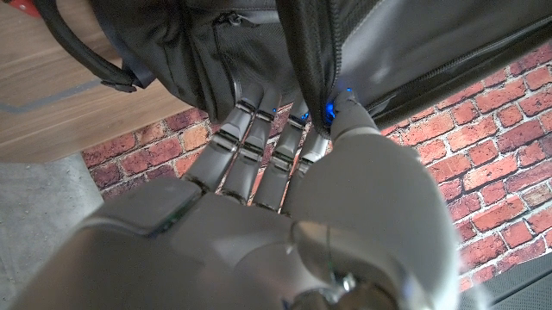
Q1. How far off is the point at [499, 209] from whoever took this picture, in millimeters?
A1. 645 mm.

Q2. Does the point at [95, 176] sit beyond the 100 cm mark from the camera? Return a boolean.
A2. False

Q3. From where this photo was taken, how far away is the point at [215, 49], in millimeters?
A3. 190 mm.

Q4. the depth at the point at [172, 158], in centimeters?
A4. 63 cm.

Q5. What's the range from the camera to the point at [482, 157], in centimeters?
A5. 64 cm.

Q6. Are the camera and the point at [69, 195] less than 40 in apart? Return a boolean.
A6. True

